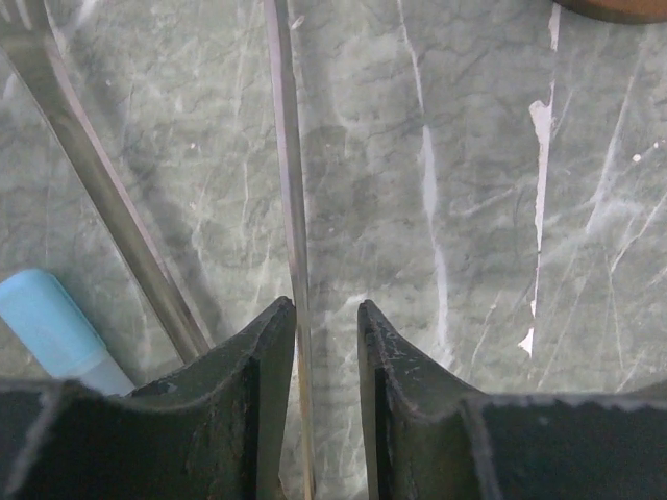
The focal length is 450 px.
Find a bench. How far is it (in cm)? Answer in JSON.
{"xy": [581, 260], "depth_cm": 16.3}
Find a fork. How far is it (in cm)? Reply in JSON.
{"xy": [91, 188], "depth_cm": 17.4}
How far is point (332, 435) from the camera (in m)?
0.191
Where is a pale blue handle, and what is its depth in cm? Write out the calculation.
Pixel: (54, 328)
Endpoints: (37, 360), (86, 319)
Size in pixels = √((86 − 37)² + (360 − 319)²) = 64 px
Real size ≈ 2.4 cm
Depth = focal length × real size ÷ size in pixels = 450 × 2.4 ÷ 64 = 16.9 cm
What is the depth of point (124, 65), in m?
0.162
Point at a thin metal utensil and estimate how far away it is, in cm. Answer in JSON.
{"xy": [291, 188], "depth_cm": 16.7}
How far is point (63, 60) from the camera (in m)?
0.164
